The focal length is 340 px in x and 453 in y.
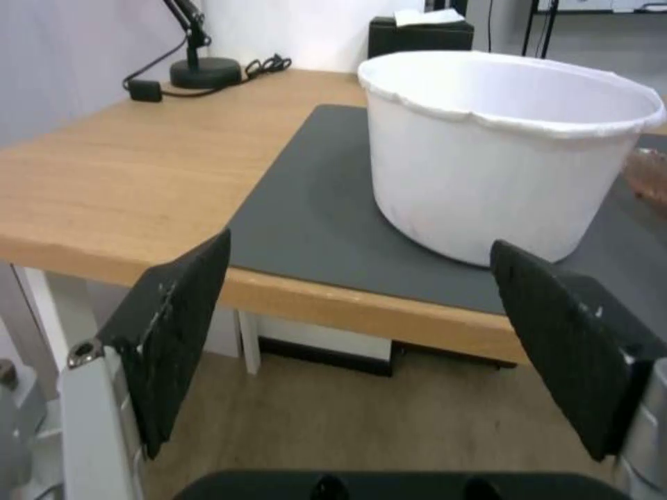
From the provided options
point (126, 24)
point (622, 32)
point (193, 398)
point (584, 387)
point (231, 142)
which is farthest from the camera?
point (622, 32)

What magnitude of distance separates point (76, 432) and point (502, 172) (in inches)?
9.38

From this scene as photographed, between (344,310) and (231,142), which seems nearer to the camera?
(344,310)

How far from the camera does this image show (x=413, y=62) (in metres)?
0.380

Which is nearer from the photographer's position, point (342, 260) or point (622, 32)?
point (342, 260)

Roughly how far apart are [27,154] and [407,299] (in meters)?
0.504

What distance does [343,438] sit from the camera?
3.377 ft

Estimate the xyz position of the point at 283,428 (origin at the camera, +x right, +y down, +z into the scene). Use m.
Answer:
(-0.158, 0.417, 1.050)

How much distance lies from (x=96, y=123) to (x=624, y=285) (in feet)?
2.186

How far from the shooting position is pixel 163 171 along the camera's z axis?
40.2 centimetres

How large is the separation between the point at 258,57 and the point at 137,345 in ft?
2.890

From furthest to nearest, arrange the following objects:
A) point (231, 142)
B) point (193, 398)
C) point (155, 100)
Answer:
point (193, 398)
point (155, 100)
point (231, 142)

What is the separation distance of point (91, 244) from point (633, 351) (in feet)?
1.191

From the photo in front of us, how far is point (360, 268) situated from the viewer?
27.5 centimetres

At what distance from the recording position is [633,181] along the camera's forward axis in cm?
36.4

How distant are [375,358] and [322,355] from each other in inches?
7.49

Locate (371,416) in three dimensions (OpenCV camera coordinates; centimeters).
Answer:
(11.8, 39.8, 108.1)

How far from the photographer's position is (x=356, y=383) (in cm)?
116.8

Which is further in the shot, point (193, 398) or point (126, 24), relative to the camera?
point (193, 398)

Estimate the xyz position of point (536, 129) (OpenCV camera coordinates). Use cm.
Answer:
(12.2, -5.5, 20.4)

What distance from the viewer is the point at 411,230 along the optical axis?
0.283 meters

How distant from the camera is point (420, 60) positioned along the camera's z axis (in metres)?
0.382

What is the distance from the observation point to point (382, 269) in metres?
0.273
